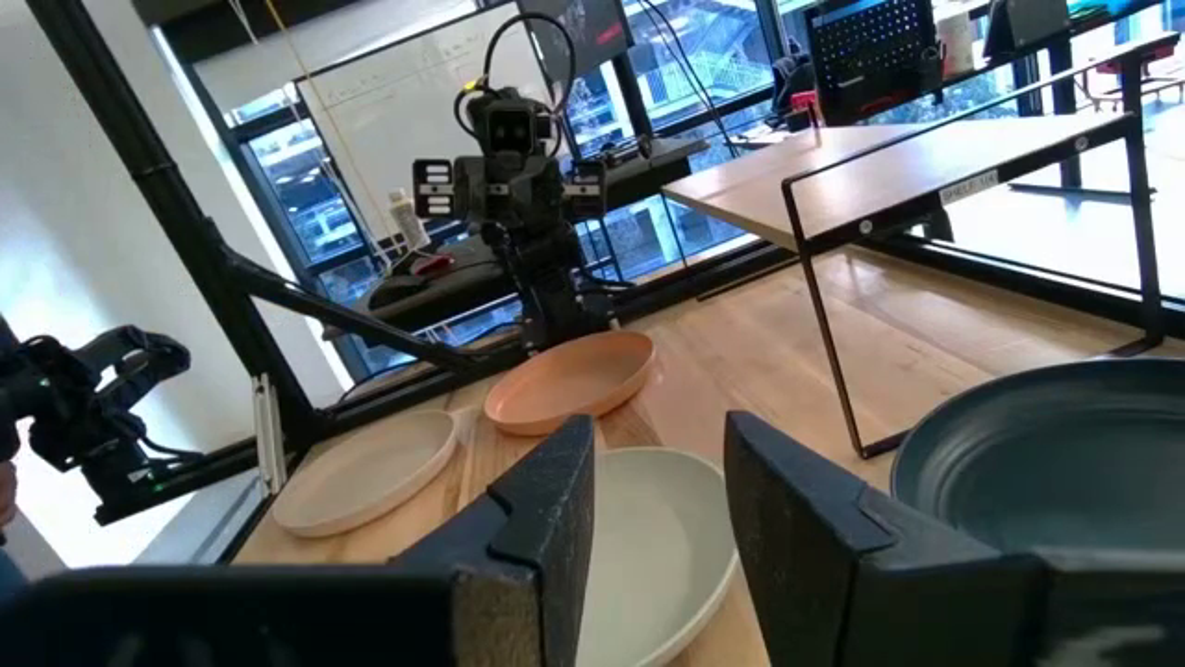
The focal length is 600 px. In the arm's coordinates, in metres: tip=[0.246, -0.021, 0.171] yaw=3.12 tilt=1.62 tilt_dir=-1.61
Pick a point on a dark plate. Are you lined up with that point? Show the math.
Dark plate: pixel (1043, 462)
Going straight down, the gripper lands: below the picture
Gap right in the picture ≈ 0.171 m
Gap up in the picture ≈ 0.177 m
Picture right, in the arm's axes = (cos(yaw), sin(yaw)) = (cos(3.12), sin(3.12)) = (-1.000, 0.022)
Picture up, in the arm's axes = (-sin(yaw), cos(yaw)) = (-0.022, -1.000)
Move = gap right × picture right + gap up × picture up = 0.171 × (-1.000, 0.022) + 0.177 × (-0.022, -1.000) = (-0.175, -0.173) m
New position = tip + move = (0.246, -0.021) + (-0.175, -0.173) = (0.071, -0.194) m
Length of the move = √((-0.175)² + (-0.173)²) = 0.246 m
Lined up (within 0.02 m)? 0.246 ≥ 0.02, so no
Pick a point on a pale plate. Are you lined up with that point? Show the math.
Pale plate: pixel (663, 547)
Going straight down, the gripper lands: below the picture
Gap right in the picture ≈ -0.036 m
Gap up in the picture ≈ 0.209 m
Picture right, in the arm's axes = (cos(yaw), sin(yaw)) = (cos(3.12), sin(3.12)) = (-1.000, 0.022)
Picture up, in the arm's axes = (-sin(yaw), cos(yaw)) = (-0.022, -1.000)
Move = gap right × picture right + gap up × picture up = -0.036 × (-1.000, 0.022) + 0.209 × (-0.022, -1.000) = (0.031, -0.210) m
New position = tip + move = (0.246, -0.021) + (0.031, -0.210) = (0.277, -0.231) m
Length of the move = √(0.031² + (-0.210)²) = 0.212 m
Lined up (within 0.02 m)? 0.212 ≥ 0.02, so no
